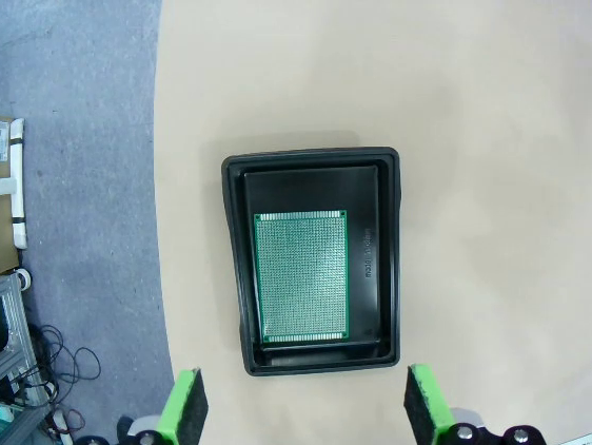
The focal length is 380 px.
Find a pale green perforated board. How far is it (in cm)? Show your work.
Position in the image: (301, 247)
Opposite edges: (300, 213), (305, 339)
Size in the image = sqrt((305 - 300)^2 + (339 - 213)^2) = 126 px
Physical size: about 11.6 cm
Depth = focal length * physical size / size in the image = 380 * 11.6 / 126 = 35.0 cm
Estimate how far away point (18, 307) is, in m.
1.109
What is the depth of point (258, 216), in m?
0.317
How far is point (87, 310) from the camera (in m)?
1.241
